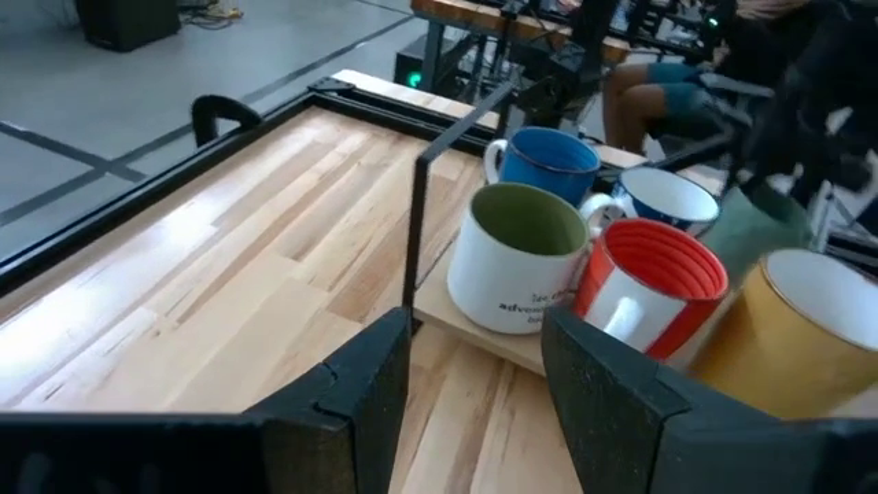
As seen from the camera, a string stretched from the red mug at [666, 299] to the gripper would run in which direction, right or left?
left
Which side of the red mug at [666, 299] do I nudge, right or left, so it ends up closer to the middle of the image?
right
